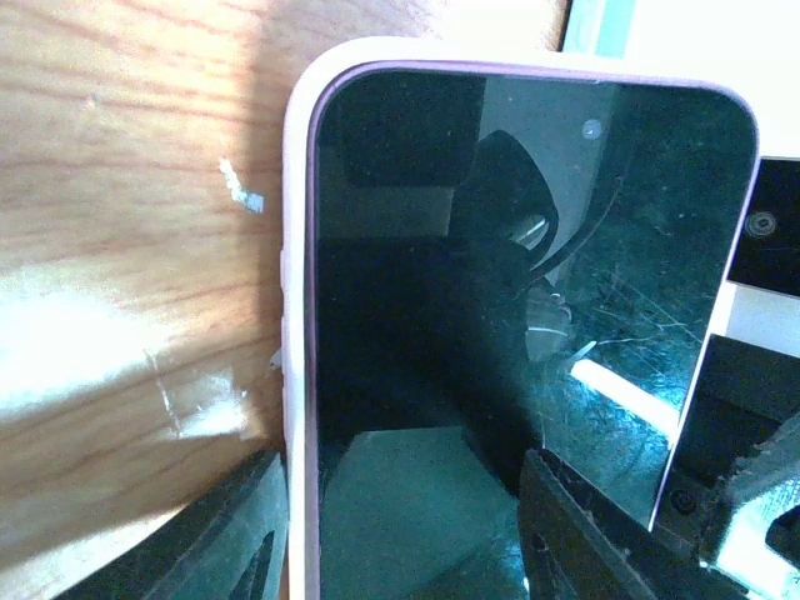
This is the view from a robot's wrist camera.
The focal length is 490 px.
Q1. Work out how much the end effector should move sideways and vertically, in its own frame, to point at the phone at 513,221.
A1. It's 2.0 centimetres to the right and 4.8 centimetres up.

